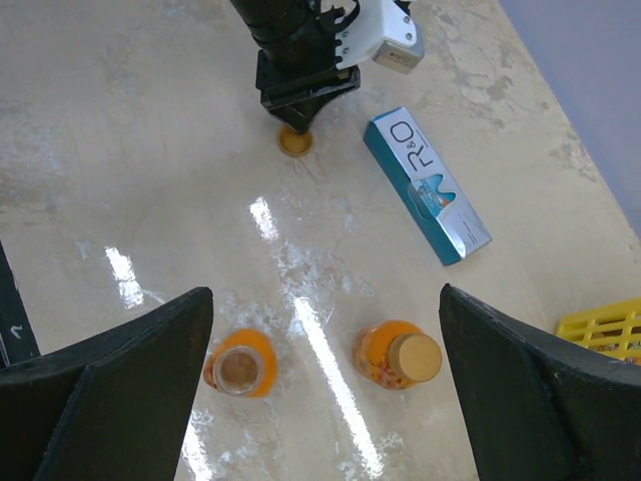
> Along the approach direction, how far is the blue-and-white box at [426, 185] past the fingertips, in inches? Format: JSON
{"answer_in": 10.0}
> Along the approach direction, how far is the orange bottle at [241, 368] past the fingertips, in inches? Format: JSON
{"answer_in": 1.7}
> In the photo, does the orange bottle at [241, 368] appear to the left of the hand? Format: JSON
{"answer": true}
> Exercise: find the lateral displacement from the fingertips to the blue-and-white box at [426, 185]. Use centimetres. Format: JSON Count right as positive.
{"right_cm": 11.1}
